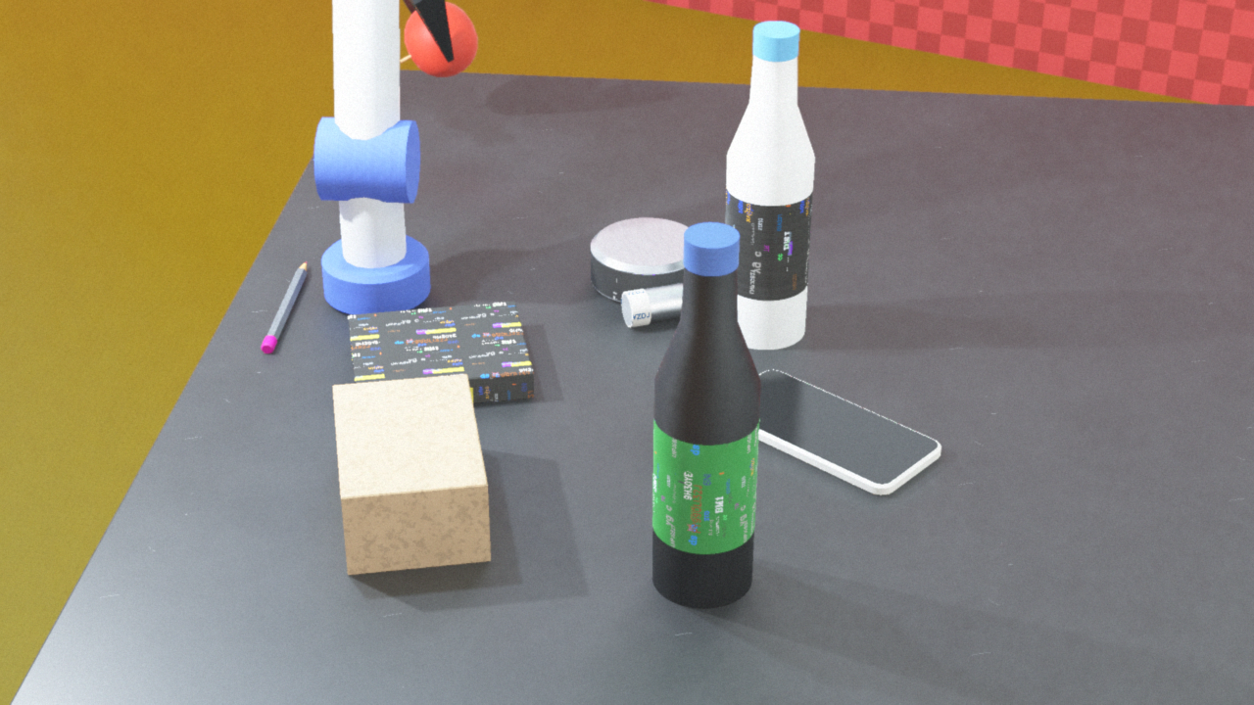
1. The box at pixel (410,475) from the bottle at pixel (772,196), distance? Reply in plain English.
Roughly 0.3m in a straight line.
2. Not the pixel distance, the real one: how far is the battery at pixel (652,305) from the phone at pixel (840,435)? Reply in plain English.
Looks like 0.2m.
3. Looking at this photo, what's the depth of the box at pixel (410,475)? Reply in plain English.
Its depth is about 1.2m.
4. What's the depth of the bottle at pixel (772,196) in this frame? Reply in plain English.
Estimated at 1.3m.
